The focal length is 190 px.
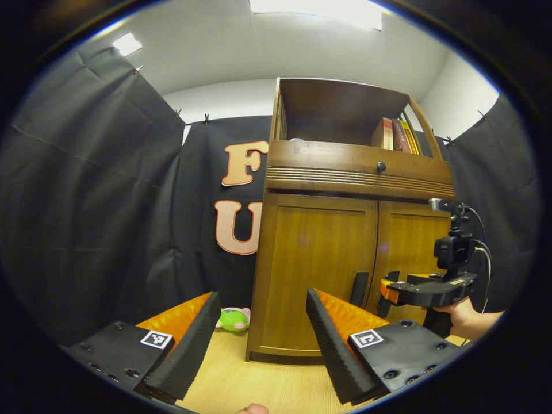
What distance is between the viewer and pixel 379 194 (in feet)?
1.312

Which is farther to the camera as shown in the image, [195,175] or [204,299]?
[195,175]

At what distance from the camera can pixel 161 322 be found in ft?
0.248

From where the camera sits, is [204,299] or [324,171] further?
[324,171]

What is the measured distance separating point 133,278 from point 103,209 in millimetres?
382

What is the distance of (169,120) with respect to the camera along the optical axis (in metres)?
0.899

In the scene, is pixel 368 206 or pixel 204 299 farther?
pixel 368 206

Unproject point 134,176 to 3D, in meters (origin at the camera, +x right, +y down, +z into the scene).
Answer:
(-0.625, -0.161, 0.634)

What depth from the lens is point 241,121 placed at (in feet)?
3.711

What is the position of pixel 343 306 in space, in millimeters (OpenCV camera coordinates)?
(51, 81, 109)

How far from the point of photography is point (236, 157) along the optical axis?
1.033 meters

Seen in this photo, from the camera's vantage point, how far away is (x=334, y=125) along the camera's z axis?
87.1 cm

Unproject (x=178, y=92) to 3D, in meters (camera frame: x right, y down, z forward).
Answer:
(-1.352, -1.884, 1.878)

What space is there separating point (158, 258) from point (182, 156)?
0.730 meters

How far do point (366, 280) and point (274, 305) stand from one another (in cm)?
22.7

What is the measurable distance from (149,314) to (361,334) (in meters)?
1.013

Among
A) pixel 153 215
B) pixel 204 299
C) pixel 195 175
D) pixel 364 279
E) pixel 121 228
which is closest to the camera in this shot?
pixel 204 299

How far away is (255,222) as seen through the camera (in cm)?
94.2

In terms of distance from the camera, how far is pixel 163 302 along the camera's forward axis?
2.318ft

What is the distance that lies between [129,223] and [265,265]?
2.055 feet

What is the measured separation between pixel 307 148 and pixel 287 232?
24.6cm

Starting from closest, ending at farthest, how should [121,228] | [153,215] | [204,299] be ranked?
1. [204,299]
2. [121,228]
3. [153,215]

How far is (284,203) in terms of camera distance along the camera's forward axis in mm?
428
